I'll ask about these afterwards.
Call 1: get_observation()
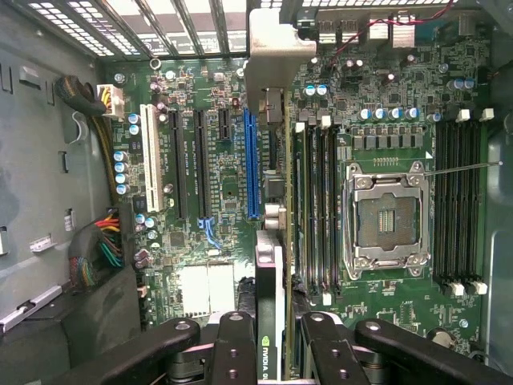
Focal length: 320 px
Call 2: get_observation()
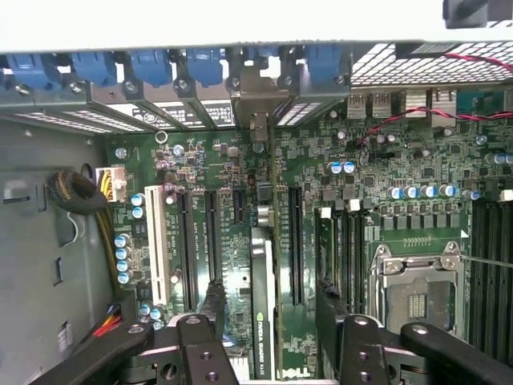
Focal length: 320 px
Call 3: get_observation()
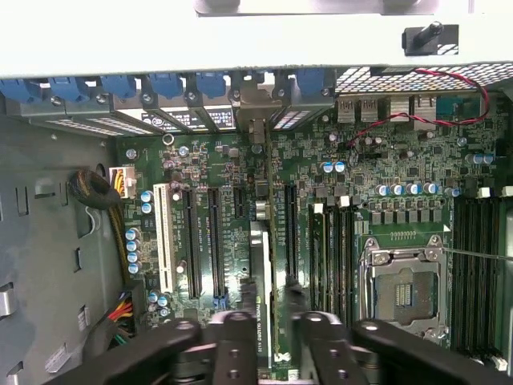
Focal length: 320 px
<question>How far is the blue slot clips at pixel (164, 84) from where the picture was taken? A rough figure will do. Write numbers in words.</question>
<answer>One hundred thirty-one millimetres</answer>
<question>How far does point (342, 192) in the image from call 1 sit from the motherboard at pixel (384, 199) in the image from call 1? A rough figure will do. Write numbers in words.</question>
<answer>Thirty-seven millimetres</answer>
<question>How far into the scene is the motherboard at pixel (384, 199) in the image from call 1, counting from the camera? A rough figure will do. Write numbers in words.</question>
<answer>Two hundred seventy-two millimetres</answer>
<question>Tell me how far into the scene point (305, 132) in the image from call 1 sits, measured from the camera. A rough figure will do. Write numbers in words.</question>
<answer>Two hundred thirty-eight millimetres</answer>
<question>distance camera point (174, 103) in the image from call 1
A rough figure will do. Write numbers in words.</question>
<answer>Two hundred sixty-one millimetres</answer>
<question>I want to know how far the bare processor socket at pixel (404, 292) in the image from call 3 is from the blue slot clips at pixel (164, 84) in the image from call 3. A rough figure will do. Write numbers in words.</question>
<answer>Two hundred fifty millimetres</answer>
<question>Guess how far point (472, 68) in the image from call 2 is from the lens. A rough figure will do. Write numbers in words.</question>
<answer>One hundred sixty-five millimetres</answer>
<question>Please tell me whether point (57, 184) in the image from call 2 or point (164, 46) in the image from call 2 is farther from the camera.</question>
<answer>Point (57, 184) in the image from call 2</answer>
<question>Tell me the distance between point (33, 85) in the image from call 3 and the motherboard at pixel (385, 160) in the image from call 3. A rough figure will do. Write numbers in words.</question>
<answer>Two hundred thirty-eight millimetres</answer>
